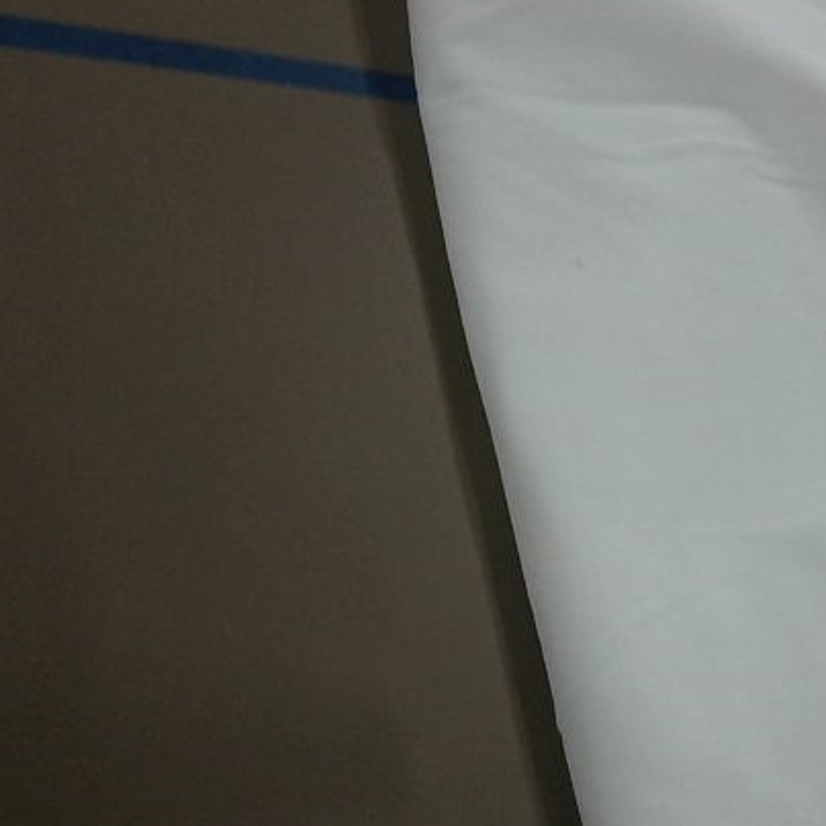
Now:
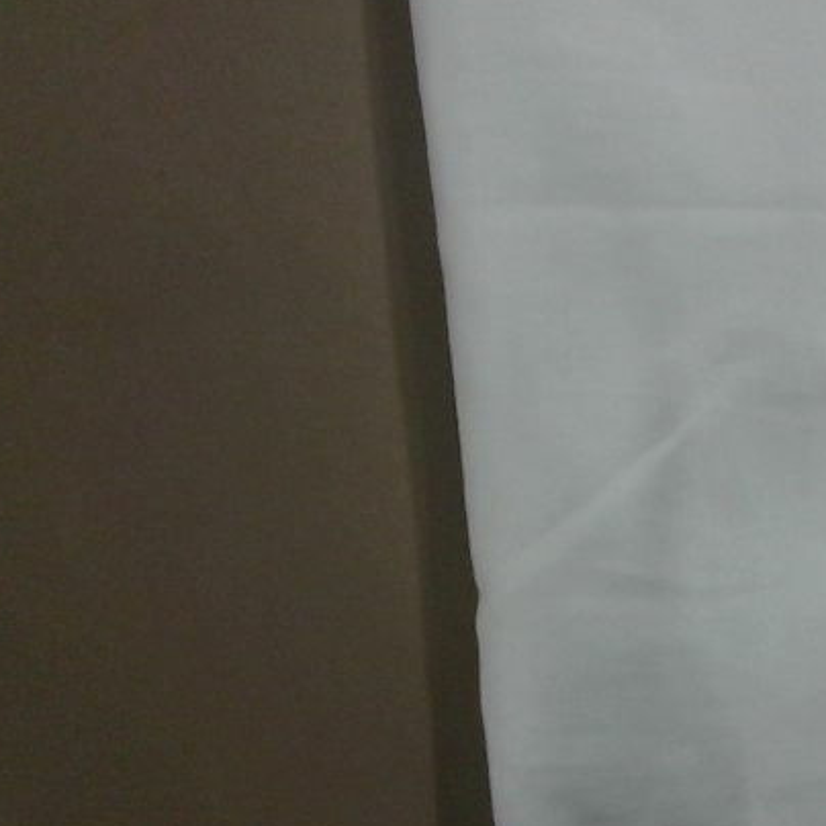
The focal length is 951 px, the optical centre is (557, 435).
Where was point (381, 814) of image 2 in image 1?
out of view
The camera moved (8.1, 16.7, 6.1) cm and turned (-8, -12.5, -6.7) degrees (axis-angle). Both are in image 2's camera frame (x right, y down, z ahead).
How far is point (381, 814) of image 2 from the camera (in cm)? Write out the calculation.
Same point in image 1: out of view, so can't triangulate
Estimated depth ~ 16.0 cm
